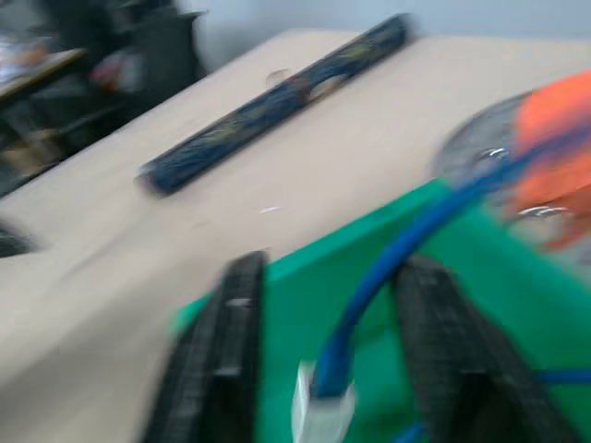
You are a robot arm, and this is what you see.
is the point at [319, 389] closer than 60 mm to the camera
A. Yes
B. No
B
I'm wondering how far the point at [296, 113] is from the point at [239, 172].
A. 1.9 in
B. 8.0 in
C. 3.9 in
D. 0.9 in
C
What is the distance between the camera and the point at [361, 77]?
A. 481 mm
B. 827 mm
A
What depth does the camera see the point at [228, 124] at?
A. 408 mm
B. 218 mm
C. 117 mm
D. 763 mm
A
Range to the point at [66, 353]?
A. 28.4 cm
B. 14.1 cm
A
